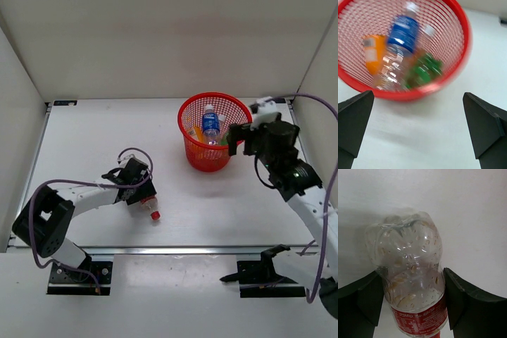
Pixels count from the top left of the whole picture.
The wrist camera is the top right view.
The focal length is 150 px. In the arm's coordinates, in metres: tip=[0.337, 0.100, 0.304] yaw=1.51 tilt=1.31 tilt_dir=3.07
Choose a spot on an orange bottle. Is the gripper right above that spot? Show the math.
Orange bottle: at (373, 54)
Where the gripper would land: (417, 127)
Gap right in the picture ≈ -0.097 m
Gap up in the picture ≈ 0.135 m
Picture right, in the arm's axes = (cos(yaw), sin(yaw)) = (cos(1.51), sin(1.51)) = (0.061, 0.998)
Picture up, in the arm's axes = (-sin(yaw), cos(yaw)) = (-0.998, 0.061)
Move = gap right · picture right + gap up · picture up = -0.097 · (0.061, 0.998) + 0.135 · (-0.998, 0.061) = (-0.141, -0.089) m
New position = tip + move = (0.337, 0.100) + (-0.141, -0.089) = (0.196, 0.011) m
Distance to move = √((-0.141)² + (-0.089)²) = 0.167 m
Lined up (within 0.02 m)? 0.167 ≥ 0.02, so no
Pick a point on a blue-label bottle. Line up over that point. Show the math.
Blue-label bottle: at (403, 33)
Where the gripper would land: (417, 127)
Gap right in the picture ≈ -0.033 m
Gap up in the picture ≈ 0.169 m
Picture right, in the arm's axes = (cos(yaw), sin(yaw)) = (cos(1.51), sin(1.51)) = (0.061, 0.998)
Picture up, in the arm's axes = (-sin(yaw), cos(yaw)) = (-0.998, 0.061)
Move = gap right · picture right + gap up · picture up = -0.033 · (0.061, 0.998) + 0.169 · (-0.998, 0.061) = (-0.171, -0.023) m
New position = tip + move = (0.337, 0.100) + (-0.171, -0.023) = (0.166, 0.077) m
Distance to move = √((-0.171)² + (-0.023)²) = 0.173 m
Lined up already (within 0.02 m)? 0.173 ≥ 0.02, so no
